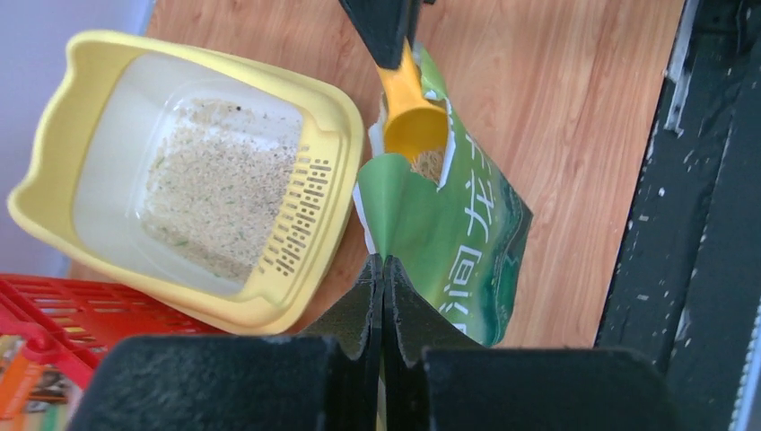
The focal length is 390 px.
When passing the green pouch over to the litter box lip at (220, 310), does the object travel leftward in the photo?
=> Yes.
Want the litter box lip closer to the image centre? Push it from which side, right or left?
=> Left.
If a function returns true when its first argument is farther from the camera, does `check(the green pouch, the litter box lip)` return true?
=> No.
Going from the top of the image toward the bottom, which do you get to later: the litter box lip or the green pouch?
=> The litter box lip.
If you slide a card upward over the picture from the bottom, which of the green pouch or the litter box lip disappears later?
=> The green pouch.
